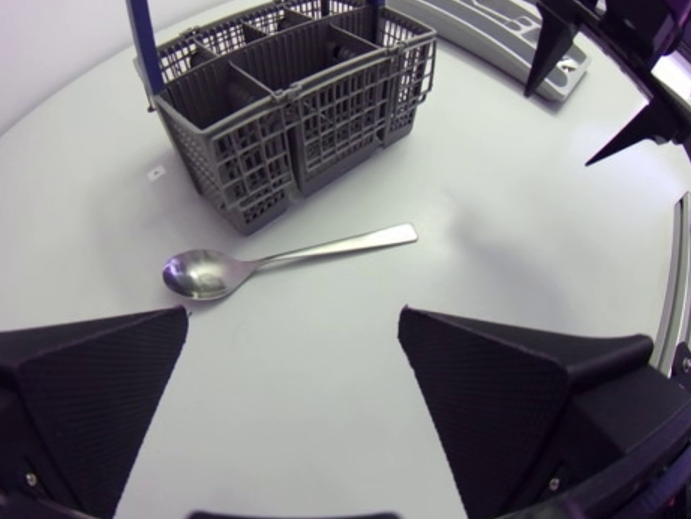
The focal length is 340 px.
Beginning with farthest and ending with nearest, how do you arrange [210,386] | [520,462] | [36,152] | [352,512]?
[36,152]
[210,386]
[352,512]
[520,462]

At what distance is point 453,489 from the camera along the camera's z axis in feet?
0.622

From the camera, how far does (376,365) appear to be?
229mm

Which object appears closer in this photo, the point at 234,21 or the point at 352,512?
the point at 352,512

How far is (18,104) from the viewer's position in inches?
13.25

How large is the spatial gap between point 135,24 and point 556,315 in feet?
1.223

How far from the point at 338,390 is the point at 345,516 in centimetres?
9.2

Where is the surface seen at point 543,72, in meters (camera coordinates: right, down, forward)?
(0.169, -0.144, 0.213)

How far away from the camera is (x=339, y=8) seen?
29.0 centimetres

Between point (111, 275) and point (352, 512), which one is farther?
point (111, 275)

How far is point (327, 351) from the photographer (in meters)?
0.231

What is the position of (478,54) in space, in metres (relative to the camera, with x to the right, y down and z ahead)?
(0.219, -0.304, 0.427)

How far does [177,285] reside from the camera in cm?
21.9

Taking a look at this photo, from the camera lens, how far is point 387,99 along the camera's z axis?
0.253 m

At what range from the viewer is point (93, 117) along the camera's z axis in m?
0.340

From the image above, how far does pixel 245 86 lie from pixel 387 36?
0.527 feet

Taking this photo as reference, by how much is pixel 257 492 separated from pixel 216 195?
21.5cm

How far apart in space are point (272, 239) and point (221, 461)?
175 millimetres

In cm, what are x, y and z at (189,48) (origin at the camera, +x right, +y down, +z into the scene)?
(-13.2, -18.6, 23.4)

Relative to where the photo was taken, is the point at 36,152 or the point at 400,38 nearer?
the point at 400,38

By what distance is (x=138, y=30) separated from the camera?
137mm

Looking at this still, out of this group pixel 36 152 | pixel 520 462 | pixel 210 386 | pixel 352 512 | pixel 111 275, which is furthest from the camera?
pixel 36 152

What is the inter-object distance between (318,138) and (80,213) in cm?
25.9
